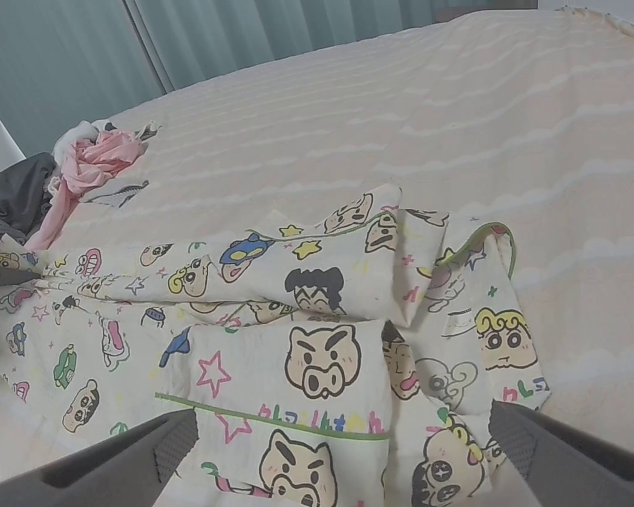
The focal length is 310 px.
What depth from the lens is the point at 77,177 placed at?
1.806 feet

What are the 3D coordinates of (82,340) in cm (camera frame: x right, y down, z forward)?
(-23.8, 8.7, 26.9)

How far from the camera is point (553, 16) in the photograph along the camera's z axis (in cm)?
45.0

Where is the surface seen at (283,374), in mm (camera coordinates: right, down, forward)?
(-19, 68, 169)

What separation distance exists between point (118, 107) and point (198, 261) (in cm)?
192.6

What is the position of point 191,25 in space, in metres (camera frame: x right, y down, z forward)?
(-0.618, -1.097, 1.256)

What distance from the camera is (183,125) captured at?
752 millimetres

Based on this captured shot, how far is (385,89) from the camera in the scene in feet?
1.72

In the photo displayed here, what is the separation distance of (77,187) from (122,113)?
3.313ft

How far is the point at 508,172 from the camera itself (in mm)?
258

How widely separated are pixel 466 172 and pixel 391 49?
2.205 feet

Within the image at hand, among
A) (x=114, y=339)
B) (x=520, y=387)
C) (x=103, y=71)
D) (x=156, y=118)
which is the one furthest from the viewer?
(x=103, y=71)

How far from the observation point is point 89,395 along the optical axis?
0.23 meters

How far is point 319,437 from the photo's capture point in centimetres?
14.1

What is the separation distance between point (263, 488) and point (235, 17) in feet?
5.47

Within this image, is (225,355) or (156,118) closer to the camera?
(225,355)

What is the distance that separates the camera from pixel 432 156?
0.32 m

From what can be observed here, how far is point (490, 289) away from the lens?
19.0cm

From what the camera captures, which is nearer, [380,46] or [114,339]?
[114,339]

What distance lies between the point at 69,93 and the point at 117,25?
599 millimetres

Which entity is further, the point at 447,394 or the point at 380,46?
the point at 380,46

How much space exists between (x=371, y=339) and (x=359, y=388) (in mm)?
24

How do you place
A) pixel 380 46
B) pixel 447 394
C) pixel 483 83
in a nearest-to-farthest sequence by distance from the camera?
pixel 447 394, pixel 483 83, pixel 380 46
